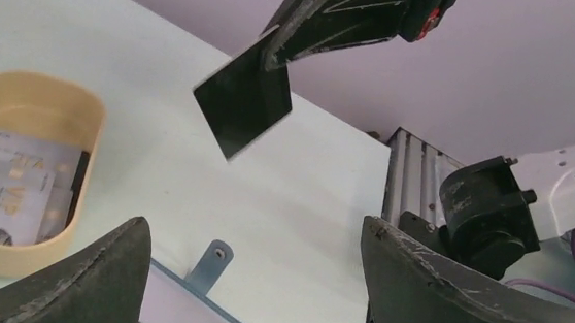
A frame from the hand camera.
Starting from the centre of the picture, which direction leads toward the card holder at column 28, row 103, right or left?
Left.
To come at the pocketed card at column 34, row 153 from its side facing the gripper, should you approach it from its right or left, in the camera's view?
Right.
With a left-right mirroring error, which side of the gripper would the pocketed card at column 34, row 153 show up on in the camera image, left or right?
Right.
